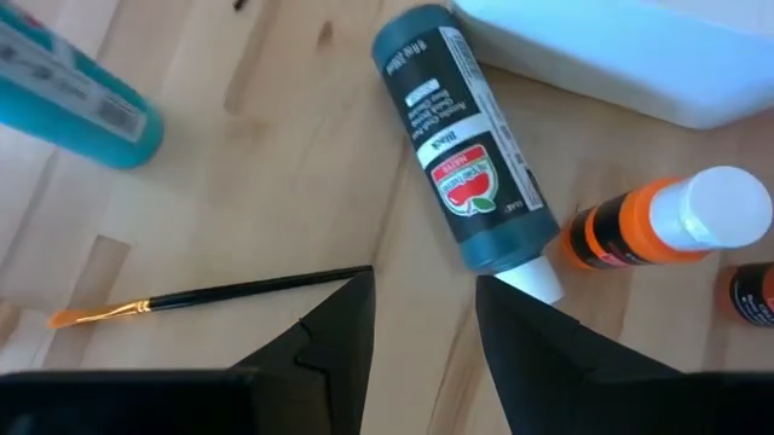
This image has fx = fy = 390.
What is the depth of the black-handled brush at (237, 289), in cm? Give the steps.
Physical size: about 18.8 cm
Opposite edges: (50, 320), (371, 267)
Size in pixels = sqrt((371 - 50)^2 + (320 - 267)^2) = 325 px
Distance = focal length * physical size / size in pixels = 390 * 18.8 / 325 = 22.6 cm
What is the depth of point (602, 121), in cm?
23.2
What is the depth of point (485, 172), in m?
0.18
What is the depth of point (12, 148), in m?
0.24
